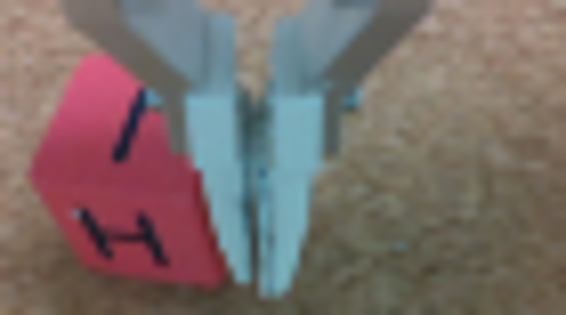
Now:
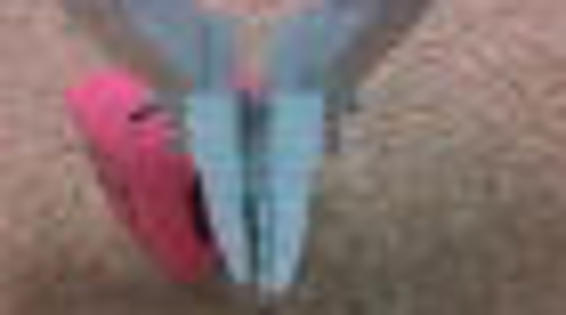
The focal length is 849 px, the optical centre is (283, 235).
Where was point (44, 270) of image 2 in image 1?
out of view
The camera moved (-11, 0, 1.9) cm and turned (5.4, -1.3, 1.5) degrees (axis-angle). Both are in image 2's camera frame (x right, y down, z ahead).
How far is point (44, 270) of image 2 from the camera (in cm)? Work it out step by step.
Same point in image 1: out of view, so can't triangulate
Depth by eye ≈ 20.7 cm
